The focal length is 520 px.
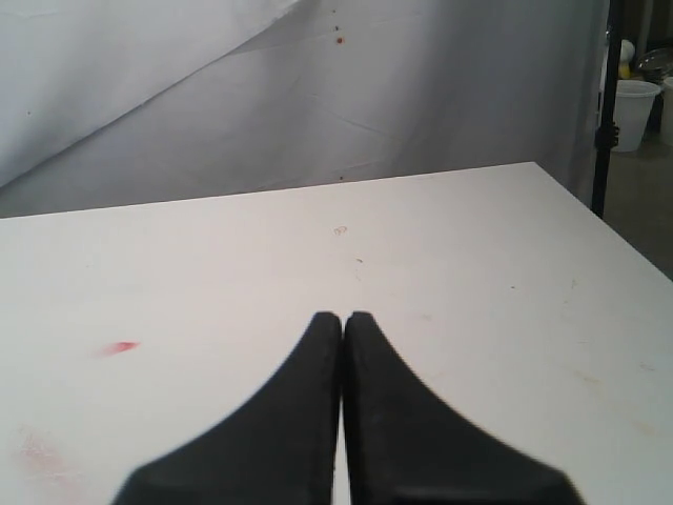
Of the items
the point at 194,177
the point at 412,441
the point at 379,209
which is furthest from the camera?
the point at 194,177

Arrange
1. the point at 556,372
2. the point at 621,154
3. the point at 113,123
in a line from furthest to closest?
the point at 621,154
the point at 113,123
the point at 556,372

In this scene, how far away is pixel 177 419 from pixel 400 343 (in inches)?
7.08

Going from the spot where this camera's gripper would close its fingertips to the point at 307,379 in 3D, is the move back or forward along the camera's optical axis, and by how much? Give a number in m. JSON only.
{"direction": "back", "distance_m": 0.035}

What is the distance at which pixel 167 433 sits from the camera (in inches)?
14.29

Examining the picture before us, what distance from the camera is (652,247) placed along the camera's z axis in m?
2.038

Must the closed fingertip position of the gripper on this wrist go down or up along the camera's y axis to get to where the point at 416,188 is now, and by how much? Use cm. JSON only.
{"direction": "up", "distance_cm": 9.0}

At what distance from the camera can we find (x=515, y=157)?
1.066 meters

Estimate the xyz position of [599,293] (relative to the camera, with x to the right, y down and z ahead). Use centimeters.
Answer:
(23.6, 5.5, 46.8)

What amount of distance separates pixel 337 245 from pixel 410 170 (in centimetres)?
52.4

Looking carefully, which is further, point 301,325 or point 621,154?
point 621,154

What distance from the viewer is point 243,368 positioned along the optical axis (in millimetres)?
413

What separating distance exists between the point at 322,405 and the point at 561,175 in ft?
3.717

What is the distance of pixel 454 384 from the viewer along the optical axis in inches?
15.13

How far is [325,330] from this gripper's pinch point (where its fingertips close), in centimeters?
2.1

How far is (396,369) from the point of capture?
3.49 inches

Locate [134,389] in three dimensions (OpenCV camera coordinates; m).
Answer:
(-0.155, 0.122, 0.402)

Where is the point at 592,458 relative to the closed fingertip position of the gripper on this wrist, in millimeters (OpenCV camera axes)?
(158, 107, 205)

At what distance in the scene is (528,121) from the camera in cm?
103.0

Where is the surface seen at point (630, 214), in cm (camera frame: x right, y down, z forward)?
(128.5, -7.4, 228.1)

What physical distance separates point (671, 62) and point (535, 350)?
151.71 inches

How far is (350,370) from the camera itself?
0.313 ft

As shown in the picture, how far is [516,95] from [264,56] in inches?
19.05

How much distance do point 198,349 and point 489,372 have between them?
236 millimetres

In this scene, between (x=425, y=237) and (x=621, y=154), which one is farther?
(x=621, y=154)

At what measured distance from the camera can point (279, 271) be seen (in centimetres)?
53.3

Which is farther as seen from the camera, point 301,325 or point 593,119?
point 593,119
